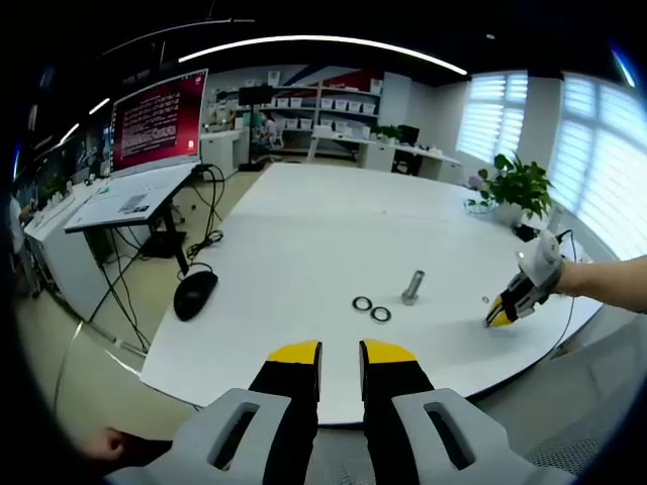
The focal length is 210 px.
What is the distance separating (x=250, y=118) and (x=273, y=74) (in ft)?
7.045

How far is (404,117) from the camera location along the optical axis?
169.23 inches

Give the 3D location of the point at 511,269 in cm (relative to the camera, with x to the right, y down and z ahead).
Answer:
(54.3, 7.3, 50.0)

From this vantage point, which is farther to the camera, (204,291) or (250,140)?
(250,140)

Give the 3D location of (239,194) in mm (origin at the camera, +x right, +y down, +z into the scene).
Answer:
(-1343, -709, 2675)

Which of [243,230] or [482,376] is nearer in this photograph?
[482,376]

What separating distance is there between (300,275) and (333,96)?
17.077 feet

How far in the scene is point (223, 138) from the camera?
9.057 ft

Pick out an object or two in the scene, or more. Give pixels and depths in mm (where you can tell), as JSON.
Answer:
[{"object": "stud", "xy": [412, 288], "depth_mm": 364}, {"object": "screen", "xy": [157, 121]}, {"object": "potted plant", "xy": [515, 187], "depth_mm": 668}]

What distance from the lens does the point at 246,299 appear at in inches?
13.48

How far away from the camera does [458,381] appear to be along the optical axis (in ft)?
0.781

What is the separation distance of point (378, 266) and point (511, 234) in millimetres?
756

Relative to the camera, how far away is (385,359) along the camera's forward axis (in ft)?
0.281

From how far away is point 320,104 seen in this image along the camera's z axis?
166.36 inches

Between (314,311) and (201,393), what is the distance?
227mm

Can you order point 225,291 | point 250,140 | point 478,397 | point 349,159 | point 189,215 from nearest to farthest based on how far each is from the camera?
point 478,397 < point 225,291 < point 189,215 < point 250,140 < point 349,159

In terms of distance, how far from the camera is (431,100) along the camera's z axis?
13.293ft

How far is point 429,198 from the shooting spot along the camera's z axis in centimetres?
90.8
